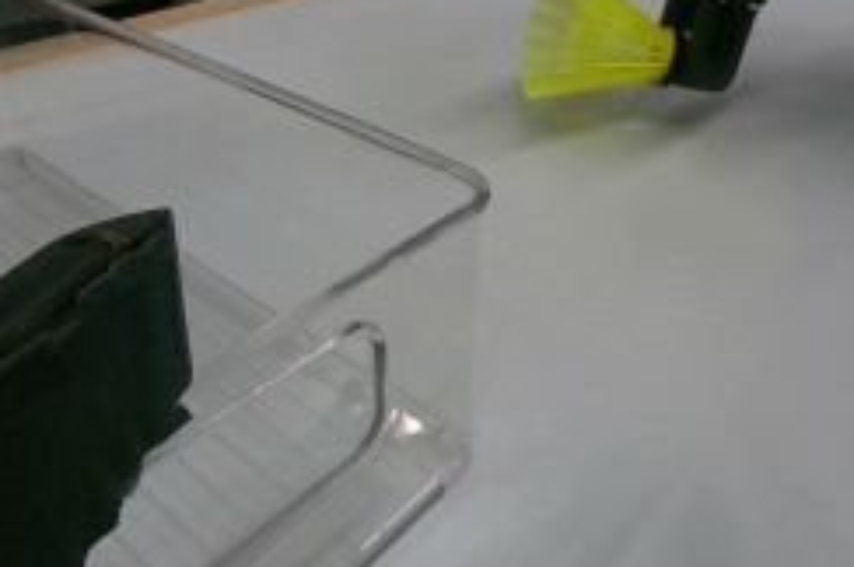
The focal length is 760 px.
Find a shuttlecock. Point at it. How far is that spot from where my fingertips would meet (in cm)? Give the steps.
Where the fingertips would meet: pixel (551, 264), depth ≈ 11.4 cm
Shuttlecock: pixel (596, 47), depth ≈ 33.0 cm
Forward = object depth - fingertip depth = 33.0 - 11.4 = 21.6 cm
Right of the fingertips ≈ 3.8 cm
Down from the fingertips ≈ -8.0 cm
Total distance = sqrt(forward^2 + right^2 + down^2) = sqrt(21.6^2 + 3.8^2 + (-8.0)^2) = 23.3 cm
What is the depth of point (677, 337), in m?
0.24
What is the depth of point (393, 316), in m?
0.14
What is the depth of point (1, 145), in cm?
30.9
